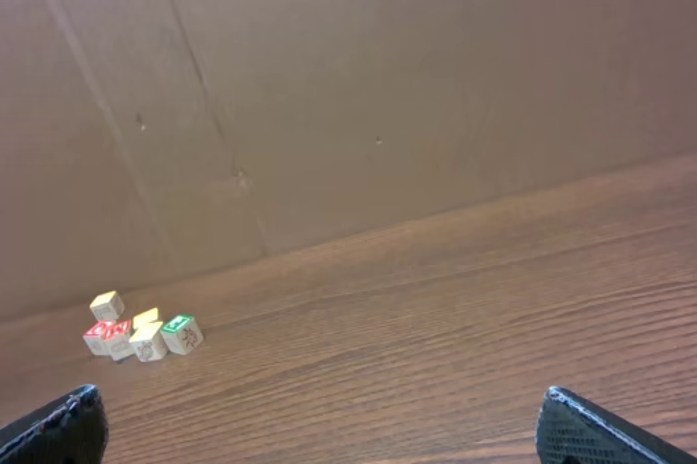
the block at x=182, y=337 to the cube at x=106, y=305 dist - 189 mm.
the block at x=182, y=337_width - 38 mm.
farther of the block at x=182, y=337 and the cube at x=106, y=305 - The cube.
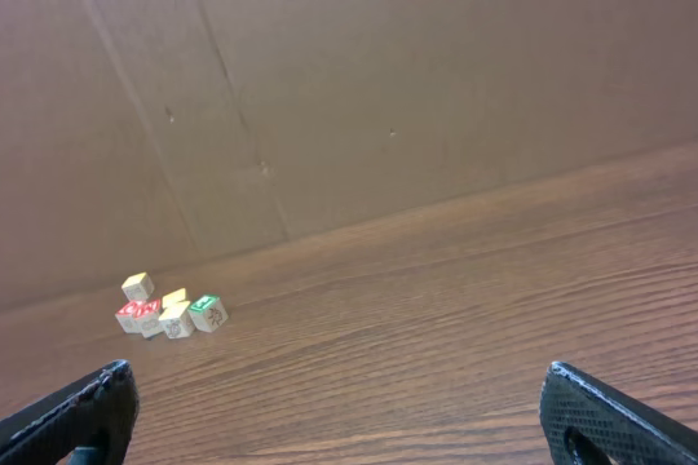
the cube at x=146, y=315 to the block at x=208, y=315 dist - 87 mm.
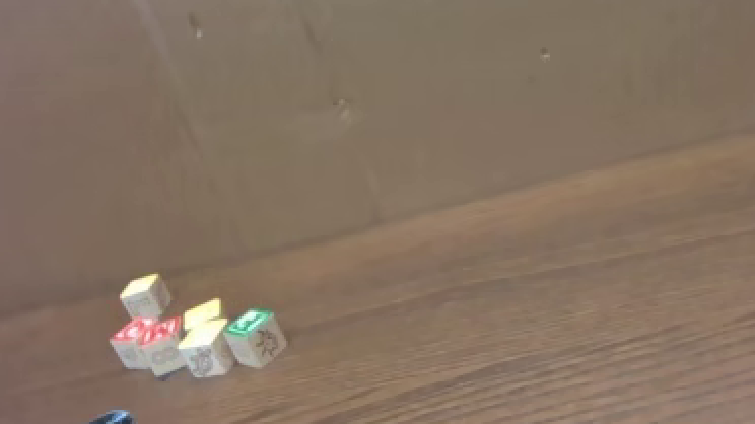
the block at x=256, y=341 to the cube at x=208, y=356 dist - 41 mm.
